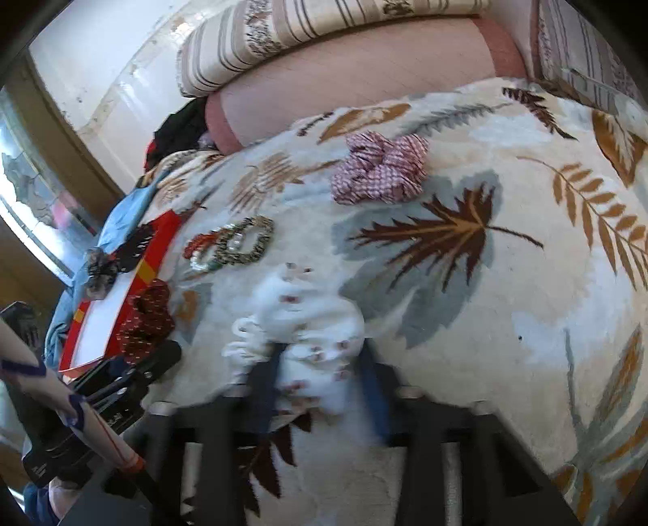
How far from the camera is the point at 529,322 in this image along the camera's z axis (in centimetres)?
9.1

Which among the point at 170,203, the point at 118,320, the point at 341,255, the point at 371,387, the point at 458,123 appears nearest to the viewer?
the point at 371,387

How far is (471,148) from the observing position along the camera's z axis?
18.6 cm

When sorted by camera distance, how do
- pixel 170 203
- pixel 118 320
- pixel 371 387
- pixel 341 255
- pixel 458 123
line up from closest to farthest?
pixel 371 387, pixel 341 255, pixel 118 320, pixel 458 123, pixel 170 203

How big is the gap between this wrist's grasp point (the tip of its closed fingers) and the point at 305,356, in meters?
0.029

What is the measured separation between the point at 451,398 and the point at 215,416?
96mm

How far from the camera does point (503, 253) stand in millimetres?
122

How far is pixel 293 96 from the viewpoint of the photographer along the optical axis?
43.3cm

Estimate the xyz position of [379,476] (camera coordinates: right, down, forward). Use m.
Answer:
(0.026, 0.086, 0.081)

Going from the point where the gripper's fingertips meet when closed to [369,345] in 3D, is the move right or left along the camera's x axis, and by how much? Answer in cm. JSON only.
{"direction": "right", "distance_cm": 2.2}

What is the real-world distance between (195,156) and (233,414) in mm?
721

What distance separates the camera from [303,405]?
101mm

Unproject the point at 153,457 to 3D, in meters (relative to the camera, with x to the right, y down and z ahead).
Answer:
(-0.047, 0.051, 0.045)

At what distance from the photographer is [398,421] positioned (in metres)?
0.067

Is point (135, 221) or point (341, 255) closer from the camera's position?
point (341, 255)

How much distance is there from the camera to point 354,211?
7.77 inches

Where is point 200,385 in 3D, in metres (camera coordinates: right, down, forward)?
(-0.085, 0.075, 0.150)

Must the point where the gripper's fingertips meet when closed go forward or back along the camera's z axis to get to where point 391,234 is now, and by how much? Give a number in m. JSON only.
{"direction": "forward", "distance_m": 0.040}

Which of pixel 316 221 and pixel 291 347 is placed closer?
pixel 291 347

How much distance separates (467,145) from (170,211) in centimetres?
42.9

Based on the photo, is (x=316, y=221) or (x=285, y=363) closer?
(x=285, y=363)

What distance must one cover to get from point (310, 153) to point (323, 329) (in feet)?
0.889

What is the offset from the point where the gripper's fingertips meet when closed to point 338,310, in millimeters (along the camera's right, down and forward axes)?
(7, -22, -19)

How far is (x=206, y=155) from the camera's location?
56.9 cm

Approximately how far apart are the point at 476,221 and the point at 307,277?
123 mm

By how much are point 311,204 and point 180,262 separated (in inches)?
7.01

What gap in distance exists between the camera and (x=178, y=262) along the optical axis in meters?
0.274
